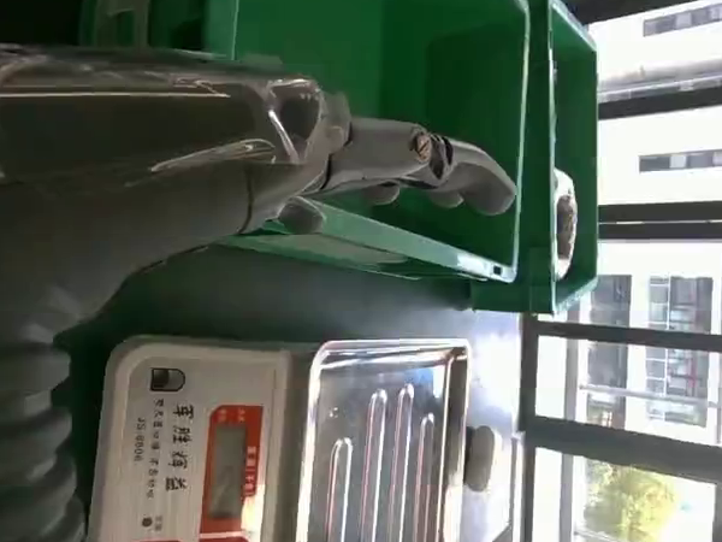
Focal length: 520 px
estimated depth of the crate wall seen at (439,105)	1.8 feet
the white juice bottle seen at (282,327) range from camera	not visible
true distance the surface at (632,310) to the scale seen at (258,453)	9.2 feet
